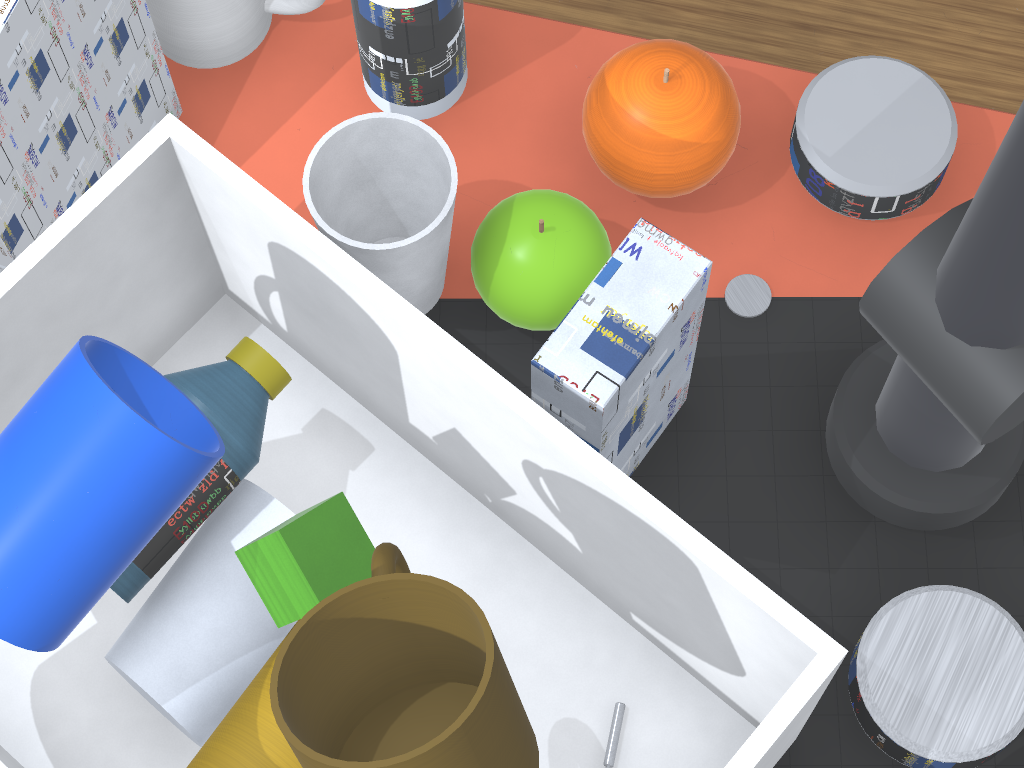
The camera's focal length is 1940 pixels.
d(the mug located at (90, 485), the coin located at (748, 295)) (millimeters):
389
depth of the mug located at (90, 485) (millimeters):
776
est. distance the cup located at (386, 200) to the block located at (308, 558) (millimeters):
242
